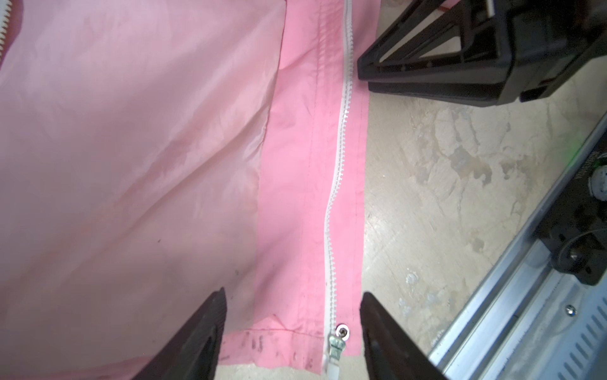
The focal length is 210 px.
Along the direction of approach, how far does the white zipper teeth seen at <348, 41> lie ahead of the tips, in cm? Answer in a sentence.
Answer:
To be level with the white zipper teeth seen at <348, 41>, the gripper must still advance 14.6 centimeters.
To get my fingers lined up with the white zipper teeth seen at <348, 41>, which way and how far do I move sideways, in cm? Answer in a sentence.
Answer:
The sideways correction needed to align the end effector with the white zipper teeth seen at <348, 41> is 5.0 centimeters right.
